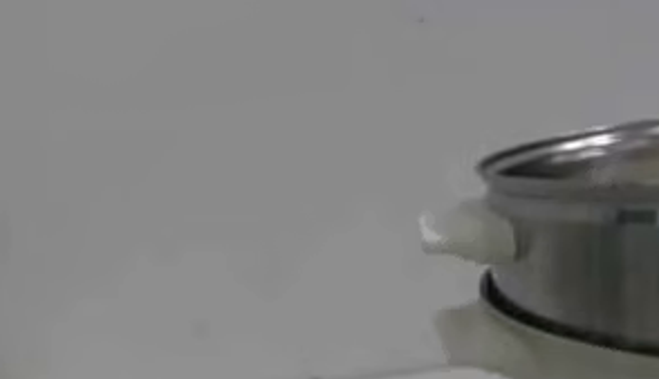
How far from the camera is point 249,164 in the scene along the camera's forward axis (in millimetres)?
701

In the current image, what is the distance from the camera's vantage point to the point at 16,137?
26.56 inches

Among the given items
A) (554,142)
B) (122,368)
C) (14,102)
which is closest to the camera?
(554,142)

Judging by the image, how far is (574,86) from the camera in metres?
0.720

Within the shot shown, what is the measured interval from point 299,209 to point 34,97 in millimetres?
272

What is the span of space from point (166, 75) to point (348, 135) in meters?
0.176

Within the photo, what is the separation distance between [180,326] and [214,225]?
10.8 centimetres

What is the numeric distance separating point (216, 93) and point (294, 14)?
9.8cm

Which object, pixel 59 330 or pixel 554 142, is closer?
pixel 554 142

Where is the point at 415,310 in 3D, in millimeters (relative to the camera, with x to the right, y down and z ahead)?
(81, 118, 737)

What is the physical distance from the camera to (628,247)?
327mm

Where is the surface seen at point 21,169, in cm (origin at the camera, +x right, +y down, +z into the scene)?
(-29.6, -2.2, 67.9)

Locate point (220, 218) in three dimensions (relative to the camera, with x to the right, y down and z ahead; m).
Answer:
(-0.105, 0.028, 0.706)

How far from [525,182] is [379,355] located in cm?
41.3

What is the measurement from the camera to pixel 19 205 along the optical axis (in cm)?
68.3

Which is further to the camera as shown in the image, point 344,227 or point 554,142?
point 344,227

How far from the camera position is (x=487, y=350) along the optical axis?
39.8 centimetres

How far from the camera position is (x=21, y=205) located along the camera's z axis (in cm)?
68.4

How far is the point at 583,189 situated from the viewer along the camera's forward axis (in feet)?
1.112

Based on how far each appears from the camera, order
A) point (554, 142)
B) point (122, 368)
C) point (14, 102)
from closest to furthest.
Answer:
point (554, 142) < point (14, 102) < point (122, 368)

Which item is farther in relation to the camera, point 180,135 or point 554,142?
point 180,135

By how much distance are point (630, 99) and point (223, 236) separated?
38.5cm

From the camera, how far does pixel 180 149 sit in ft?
2.271
